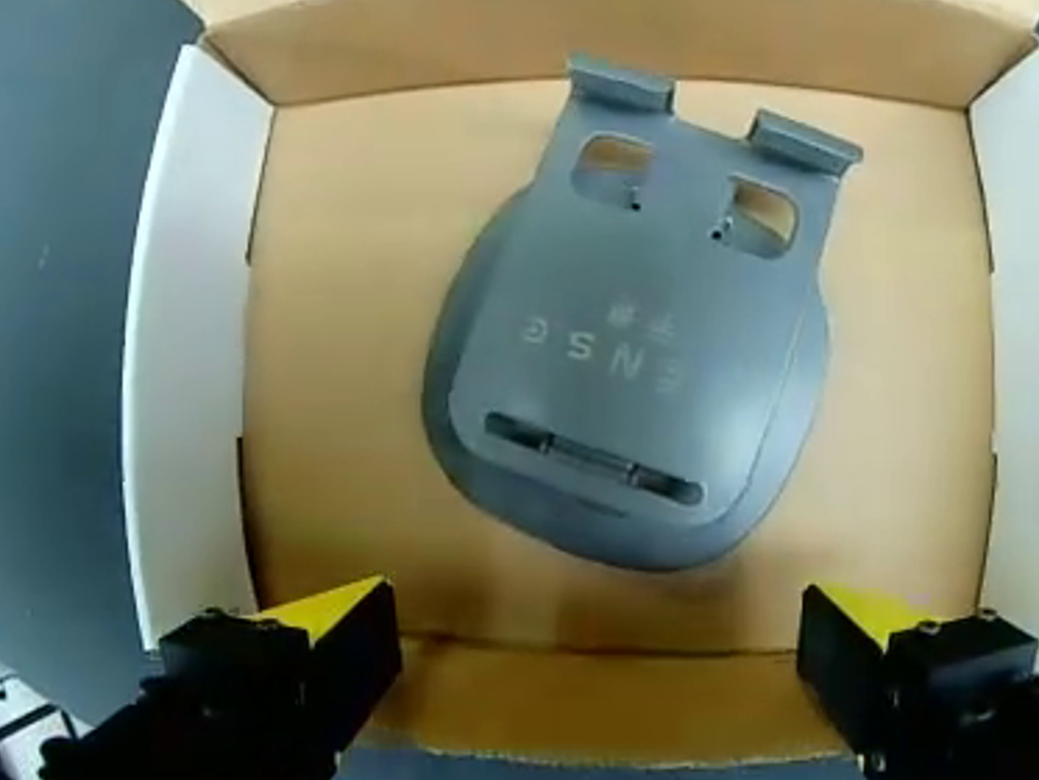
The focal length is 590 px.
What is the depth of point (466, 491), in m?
0.122
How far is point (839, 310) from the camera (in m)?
0.120
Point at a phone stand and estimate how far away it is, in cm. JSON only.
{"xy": [636, 385], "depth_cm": 10.4}
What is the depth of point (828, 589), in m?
0.099
